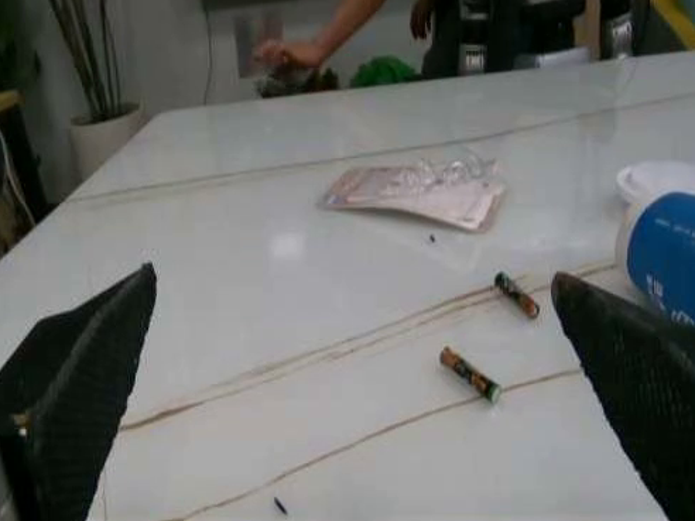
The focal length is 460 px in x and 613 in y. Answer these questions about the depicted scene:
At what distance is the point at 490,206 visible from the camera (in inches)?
18.84

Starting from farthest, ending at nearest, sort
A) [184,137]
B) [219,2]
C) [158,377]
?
1. [219,2]
2. [184,137]
3. [158,377]

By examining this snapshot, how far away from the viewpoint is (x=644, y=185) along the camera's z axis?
1.407 feet

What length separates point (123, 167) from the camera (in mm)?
670

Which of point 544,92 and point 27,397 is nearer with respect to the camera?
point 27,397

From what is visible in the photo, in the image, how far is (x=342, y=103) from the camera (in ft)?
2.741

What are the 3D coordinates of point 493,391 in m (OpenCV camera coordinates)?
(0.086, 0.058, 0.278)

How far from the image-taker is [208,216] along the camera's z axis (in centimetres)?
51.4

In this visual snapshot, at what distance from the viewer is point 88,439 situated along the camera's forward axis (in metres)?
0.077

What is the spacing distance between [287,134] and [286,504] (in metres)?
0.542

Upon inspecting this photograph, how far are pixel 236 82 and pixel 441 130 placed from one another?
200.5cm

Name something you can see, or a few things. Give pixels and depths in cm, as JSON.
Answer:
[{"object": "cup", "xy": [688, 257], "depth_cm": 28.7}]

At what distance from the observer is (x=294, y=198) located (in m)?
0.533

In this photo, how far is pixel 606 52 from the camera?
1032 mm

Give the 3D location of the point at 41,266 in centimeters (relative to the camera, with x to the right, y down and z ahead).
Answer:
(-31.9, 0.4, 44.7)

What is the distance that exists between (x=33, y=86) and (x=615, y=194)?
294.8 cm

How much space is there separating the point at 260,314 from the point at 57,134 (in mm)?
2804

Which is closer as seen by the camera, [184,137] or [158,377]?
[158,377]
